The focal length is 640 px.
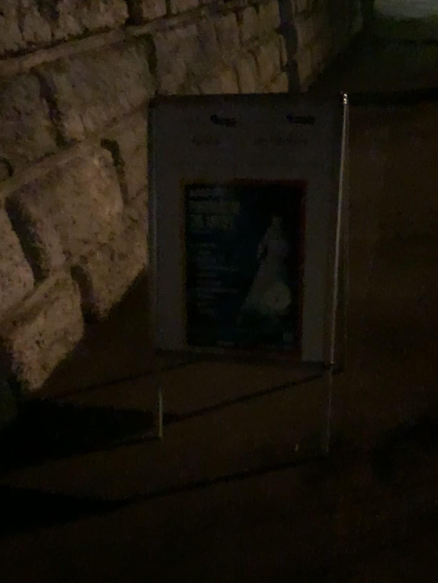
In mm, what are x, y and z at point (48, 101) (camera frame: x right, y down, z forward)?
(-756, -848, 2863)

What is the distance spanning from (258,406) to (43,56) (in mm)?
1767

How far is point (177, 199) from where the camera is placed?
7.06 feet

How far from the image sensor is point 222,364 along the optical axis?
2.63 meters

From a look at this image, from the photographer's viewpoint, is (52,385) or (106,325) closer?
(52,385)

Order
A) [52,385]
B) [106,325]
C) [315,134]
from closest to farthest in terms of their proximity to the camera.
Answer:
[315,134], [52,385], [106,325]

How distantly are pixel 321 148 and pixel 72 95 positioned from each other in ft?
5.12

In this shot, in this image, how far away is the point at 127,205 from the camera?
369 centimetres

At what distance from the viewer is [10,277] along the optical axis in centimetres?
253

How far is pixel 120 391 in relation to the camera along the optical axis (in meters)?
2.64

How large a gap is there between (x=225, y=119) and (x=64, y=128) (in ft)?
3.92

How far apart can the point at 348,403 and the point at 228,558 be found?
0.87 meters

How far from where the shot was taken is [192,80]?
485 cm

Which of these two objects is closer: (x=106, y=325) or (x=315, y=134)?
(x=315, y=134)

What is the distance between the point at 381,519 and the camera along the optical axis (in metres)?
1.91

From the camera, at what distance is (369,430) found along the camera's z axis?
7.55 ft

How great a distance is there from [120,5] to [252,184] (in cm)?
202

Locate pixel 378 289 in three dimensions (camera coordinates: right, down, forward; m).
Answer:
(0.85, -0.01, 3.41)

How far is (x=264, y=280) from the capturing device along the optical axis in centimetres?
213

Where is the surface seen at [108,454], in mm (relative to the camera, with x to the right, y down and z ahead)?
(-388, 575, 2277)

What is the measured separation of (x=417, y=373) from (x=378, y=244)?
1.55m

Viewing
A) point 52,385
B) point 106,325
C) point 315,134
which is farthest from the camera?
point 106,325
